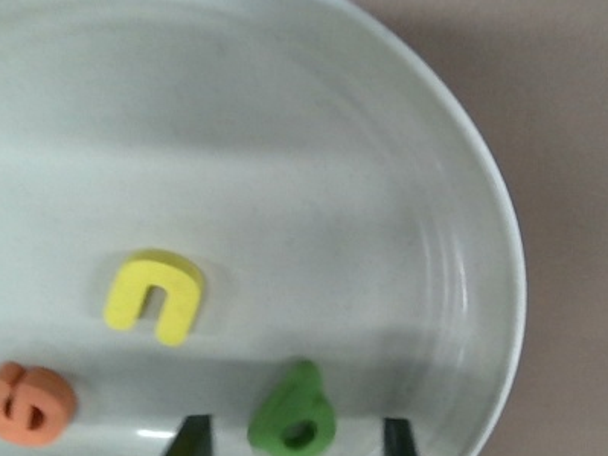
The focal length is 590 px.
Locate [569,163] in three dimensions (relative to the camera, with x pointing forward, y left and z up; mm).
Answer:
(163, -75, 18)

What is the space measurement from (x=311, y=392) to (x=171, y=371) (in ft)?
0.141

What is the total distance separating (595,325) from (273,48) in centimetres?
13.3

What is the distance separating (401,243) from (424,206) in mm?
14

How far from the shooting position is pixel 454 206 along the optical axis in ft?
0.495

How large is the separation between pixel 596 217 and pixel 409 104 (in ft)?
0.245

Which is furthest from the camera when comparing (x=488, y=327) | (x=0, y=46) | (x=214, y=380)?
(x=214, y=380)

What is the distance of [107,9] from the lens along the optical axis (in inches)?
5.35

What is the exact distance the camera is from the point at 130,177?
15.7 centimetres

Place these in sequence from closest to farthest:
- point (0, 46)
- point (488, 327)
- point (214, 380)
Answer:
point (0, 46) < point (488, 327) < point (214, 380)

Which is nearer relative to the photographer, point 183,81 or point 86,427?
point 183,81

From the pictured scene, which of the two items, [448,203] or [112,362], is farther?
[112,362]

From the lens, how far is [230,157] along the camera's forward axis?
15.6cm

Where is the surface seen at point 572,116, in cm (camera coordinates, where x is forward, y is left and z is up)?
(15.8, -7.4, 3.1)

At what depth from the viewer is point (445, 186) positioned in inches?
5.86

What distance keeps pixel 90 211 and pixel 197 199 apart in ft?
0.093

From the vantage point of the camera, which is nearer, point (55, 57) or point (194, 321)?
point (55, 57)

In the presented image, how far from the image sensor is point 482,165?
13.6 cm

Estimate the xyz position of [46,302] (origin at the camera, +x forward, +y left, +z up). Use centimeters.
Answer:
(17.0, 7.3, -2.1)

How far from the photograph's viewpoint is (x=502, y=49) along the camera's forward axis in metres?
0.151

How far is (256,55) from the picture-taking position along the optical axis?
142mm

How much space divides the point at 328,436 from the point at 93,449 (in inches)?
2.95

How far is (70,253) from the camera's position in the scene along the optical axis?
0.165 metres
